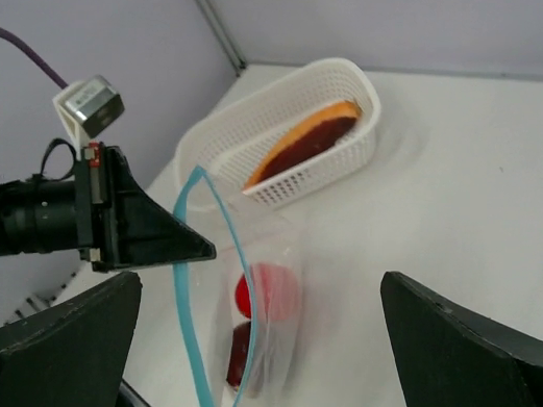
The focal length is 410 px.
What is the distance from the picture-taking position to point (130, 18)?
33.58 inches

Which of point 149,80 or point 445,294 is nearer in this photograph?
point 445,294

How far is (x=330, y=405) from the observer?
0.466 metres

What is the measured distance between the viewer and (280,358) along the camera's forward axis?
0.514 m

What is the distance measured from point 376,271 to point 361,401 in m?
0.168

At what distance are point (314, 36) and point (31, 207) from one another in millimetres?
705

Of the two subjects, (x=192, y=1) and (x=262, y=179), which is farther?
(x=192, y=1)

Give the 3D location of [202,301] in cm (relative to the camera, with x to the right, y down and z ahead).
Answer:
(-10.8, 15.4, 63.2)

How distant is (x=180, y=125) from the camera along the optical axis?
1.011 metres

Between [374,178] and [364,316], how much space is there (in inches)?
9.01

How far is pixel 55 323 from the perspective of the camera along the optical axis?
0.092 metres

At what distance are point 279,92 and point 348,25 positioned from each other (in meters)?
0.183

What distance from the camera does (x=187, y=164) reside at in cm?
75.8

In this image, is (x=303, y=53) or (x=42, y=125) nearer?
(x=42, y=125)

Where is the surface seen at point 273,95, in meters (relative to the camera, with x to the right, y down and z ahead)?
(0.004, -0.201, 0.770)

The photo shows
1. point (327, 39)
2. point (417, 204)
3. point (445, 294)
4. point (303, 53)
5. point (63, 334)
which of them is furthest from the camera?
point (303, 53)

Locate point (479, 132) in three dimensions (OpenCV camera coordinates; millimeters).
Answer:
(312, -106, 613)

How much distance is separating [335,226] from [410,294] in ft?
1.642

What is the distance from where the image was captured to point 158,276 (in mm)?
709

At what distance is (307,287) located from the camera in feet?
1.883

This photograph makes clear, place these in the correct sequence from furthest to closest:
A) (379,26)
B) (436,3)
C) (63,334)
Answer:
1. (379,26)
2. (436,3)
3. (63,334)

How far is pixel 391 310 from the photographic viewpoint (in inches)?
5.40

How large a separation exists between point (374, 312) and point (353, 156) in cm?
23.5
